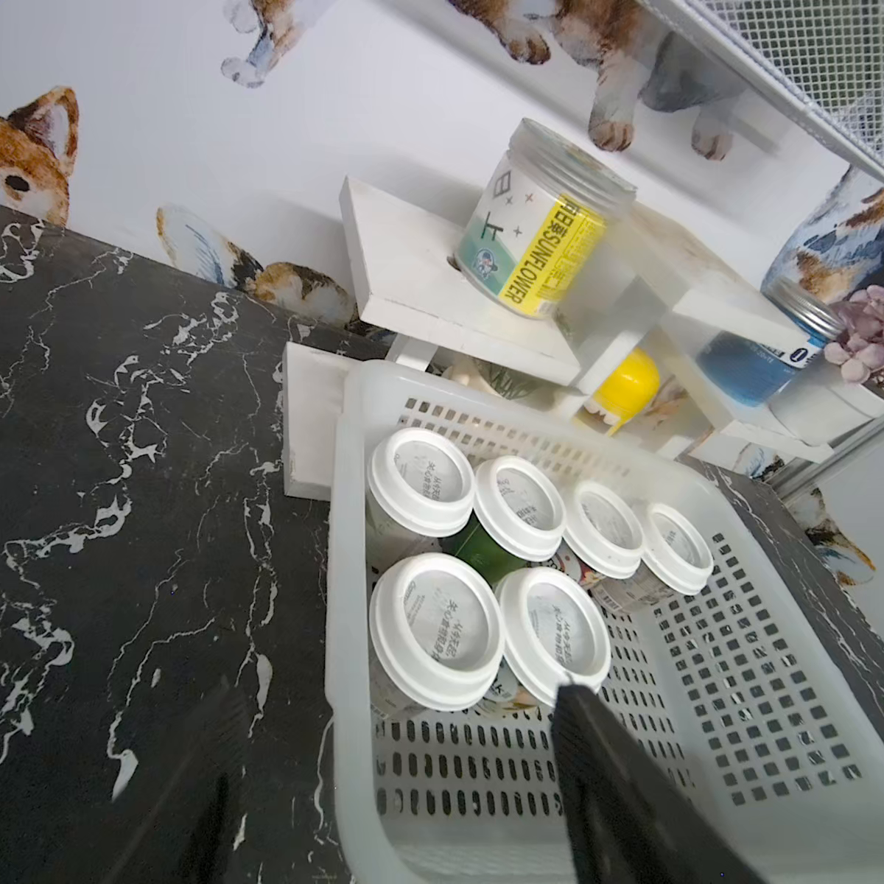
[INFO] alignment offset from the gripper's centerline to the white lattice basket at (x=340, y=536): 2.9 cm to the left, 5.2 cm down
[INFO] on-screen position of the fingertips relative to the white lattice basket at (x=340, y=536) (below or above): below
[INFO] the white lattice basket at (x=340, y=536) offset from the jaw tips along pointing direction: 11.7 cm
